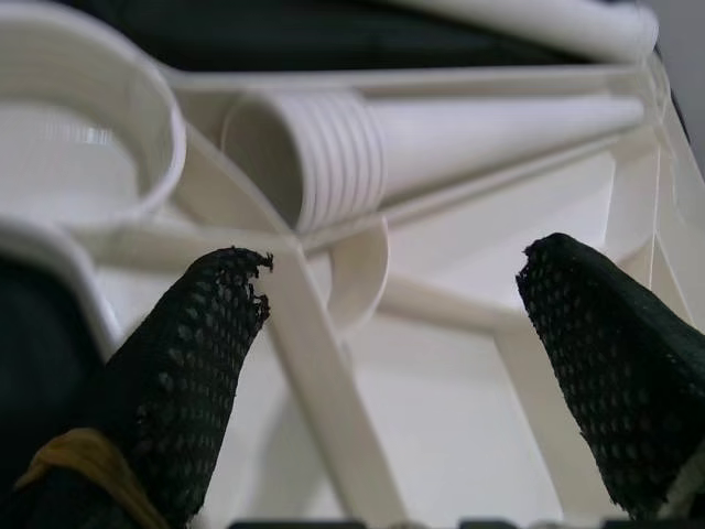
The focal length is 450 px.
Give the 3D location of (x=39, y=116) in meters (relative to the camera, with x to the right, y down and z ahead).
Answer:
(-0.084, -0.038, 0.118)

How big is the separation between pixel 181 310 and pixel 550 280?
6.9 cm

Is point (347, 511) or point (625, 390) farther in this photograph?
point (347, 511)

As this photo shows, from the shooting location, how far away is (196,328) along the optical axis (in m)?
0.071

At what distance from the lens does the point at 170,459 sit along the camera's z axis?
0.200ft

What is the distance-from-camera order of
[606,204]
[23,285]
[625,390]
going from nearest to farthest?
[625,390] < [23,285] < [606,204]

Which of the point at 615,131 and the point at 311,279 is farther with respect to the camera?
the point at 615,131

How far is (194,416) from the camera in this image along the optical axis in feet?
0.221

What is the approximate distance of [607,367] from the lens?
7.0 cm

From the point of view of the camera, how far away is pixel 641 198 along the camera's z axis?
13.40 inches

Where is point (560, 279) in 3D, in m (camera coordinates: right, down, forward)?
(0.040, 0.004, 0.085)

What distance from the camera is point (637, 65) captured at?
14.21 inches

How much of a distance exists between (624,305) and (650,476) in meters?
0.024

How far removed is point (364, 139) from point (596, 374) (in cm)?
9.5

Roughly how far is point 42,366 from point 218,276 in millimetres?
59

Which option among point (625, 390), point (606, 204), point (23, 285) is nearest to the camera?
point (625, 390)

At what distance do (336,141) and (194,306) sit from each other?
0.244ft

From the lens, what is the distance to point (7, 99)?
0.115 metres

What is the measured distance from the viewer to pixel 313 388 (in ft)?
0.462

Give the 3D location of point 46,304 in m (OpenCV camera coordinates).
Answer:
(-0.075, 0.011, 0.108)

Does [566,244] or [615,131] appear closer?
[566,244]

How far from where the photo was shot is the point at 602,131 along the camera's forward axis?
312mm

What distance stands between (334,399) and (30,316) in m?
0.085
